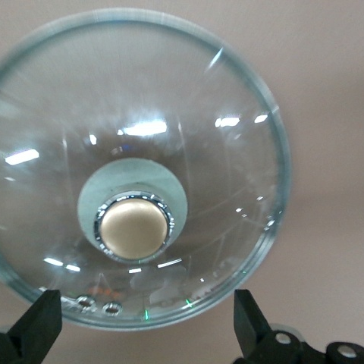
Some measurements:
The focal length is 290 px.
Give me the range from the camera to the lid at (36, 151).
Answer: Somewhere near 7.9in.
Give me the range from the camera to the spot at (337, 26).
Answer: Somewhere near 8.4in.
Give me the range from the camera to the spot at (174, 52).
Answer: Somewhere near 7.9in.
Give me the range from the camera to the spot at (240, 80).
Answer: Somewhere near 8.3in.
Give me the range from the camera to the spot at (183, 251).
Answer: Somewhere near 9.5in.
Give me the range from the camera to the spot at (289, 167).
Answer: Somewhere near 9.3in.
